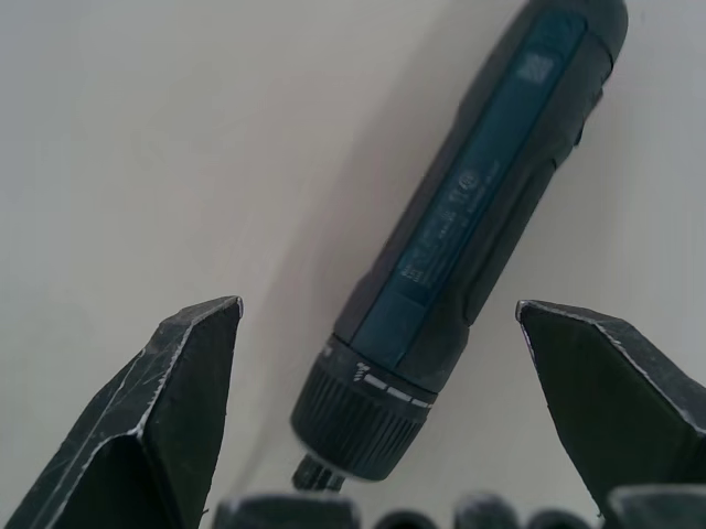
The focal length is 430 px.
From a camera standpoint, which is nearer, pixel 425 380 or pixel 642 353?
pixel 642 353

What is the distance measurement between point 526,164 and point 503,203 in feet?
0.044

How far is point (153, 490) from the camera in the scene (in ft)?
0.200

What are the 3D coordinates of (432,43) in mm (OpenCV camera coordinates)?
(30, -81, 162)

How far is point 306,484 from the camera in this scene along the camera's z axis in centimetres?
12.4

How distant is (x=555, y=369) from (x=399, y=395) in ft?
0.133

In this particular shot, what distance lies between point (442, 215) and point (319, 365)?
54 millimetres

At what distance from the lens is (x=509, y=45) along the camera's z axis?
5.20 inches

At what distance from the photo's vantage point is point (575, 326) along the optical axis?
0.266ft

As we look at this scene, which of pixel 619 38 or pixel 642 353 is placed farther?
pixel 619 38

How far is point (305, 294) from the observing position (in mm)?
154

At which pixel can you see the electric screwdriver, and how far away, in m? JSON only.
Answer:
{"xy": [463, 241], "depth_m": 0.115}

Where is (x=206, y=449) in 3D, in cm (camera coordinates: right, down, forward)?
(-2.6, 3.4, 7.6)

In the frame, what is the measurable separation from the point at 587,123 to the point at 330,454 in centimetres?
13.3

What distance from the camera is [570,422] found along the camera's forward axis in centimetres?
8.3

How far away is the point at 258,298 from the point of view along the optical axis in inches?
6.05

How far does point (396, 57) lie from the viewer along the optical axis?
16.2cm
